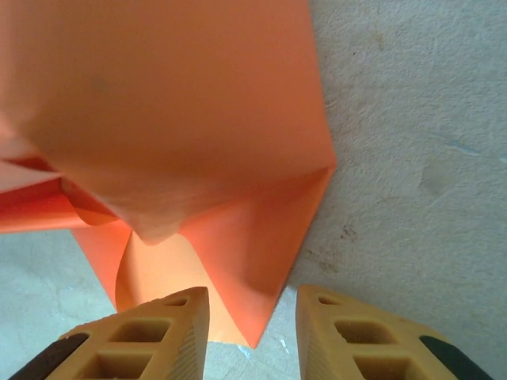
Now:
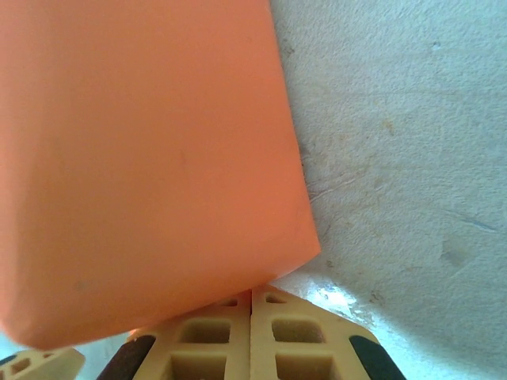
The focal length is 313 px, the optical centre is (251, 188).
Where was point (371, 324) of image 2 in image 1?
[340, 261]
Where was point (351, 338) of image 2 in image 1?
on the gripper
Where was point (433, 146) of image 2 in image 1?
[424, 62]
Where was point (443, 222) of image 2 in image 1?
[425, 147]
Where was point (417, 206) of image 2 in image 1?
[400, 129]
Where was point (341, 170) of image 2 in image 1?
[323, 92]
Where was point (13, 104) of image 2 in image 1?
out of view
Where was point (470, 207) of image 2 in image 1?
[456, 128]
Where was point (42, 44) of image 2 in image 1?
out of view
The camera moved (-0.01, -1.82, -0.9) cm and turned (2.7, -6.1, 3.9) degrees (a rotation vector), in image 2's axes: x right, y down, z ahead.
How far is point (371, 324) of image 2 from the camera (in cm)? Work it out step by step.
Match in image 1: (340, 261)
Lens distortion: small
Corrected for the turn = (340, 261) rotated by (-2.7, 6.1, -3.9) degrees = (384, 272)
Disparity in y = 272 - 324 = -52 px
Pixels from centre = 272 - 188 = 84 px
Depth = (focal length * move down - pixels from centre * move ahead) / disparity = (313 * (-1.82) - 84 * (-0.9)) / (-52) = (-569.66 - (-75.6)) / (-52) = -494.06 / (-52) = 9.5 cm
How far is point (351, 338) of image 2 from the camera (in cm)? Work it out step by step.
Match in image 1: it moves with the camera, so can't triangulate
Depth: about 6.3 cm
